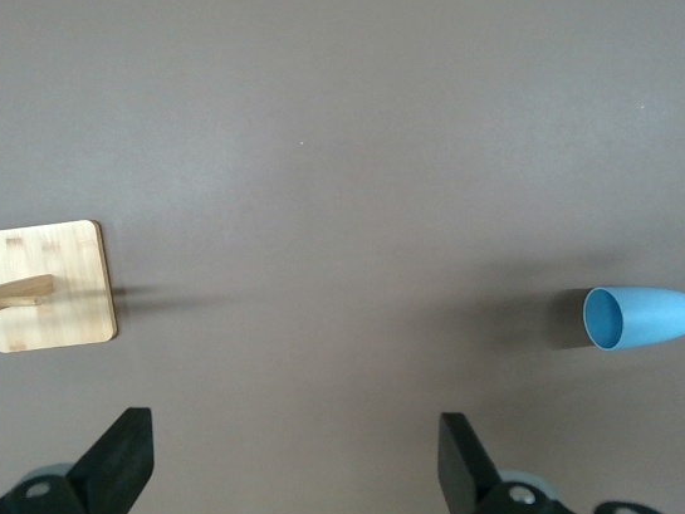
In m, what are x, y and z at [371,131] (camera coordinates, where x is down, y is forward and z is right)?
(-0.159, 0.615, 0.036)

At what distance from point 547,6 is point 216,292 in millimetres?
549

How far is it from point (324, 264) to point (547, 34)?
399 mm

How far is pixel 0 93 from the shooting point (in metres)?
0.60

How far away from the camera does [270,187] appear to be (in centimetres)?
61.9

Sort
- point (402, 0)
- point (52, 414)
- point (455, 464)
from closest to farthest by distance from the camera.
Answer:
1. point (455, 464)
2. point (402, 0)
3. point (52, 414)

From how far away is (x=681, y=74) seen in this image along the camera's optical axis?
24.35 inches

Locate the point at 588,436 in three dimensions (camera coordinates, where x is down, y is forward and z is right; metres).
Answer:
(0.244, 0.669, 0.335)

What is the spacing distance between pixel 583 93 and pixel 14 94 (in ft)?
2.36

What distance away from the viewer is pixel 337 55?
603 millimetres

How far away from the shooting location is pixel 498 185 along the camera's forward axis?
62.7 cm

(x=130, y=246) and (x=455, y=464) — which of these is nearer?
(x=455, y=464)

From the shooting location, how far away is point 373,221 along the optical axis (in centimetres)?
62.8

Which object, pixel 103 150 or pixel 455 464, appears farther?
pixel 103 150

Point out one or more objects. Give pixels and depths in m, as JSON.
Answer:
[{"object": "cup", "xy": [641, 318], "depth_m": 0.582}]

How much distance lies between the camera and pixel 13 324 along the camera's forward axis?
0.62 meters

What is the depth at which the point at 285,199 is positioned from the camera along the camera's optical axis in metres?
0.62

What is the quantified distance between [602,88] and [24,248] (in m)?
0.76
